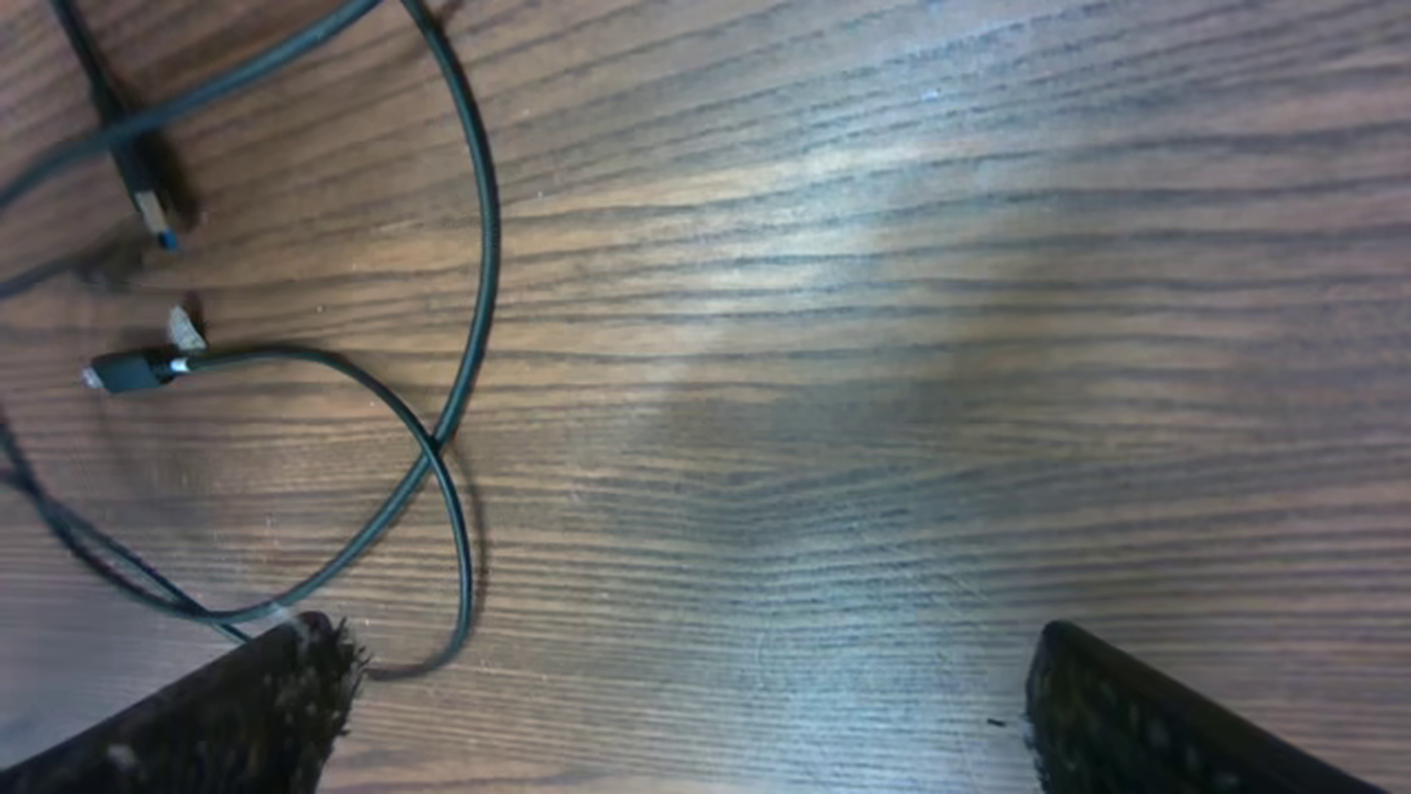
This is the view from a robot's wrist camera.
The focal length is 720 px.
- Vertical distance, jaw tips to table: 8.4cm
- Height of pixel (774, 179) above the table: 0.0cm
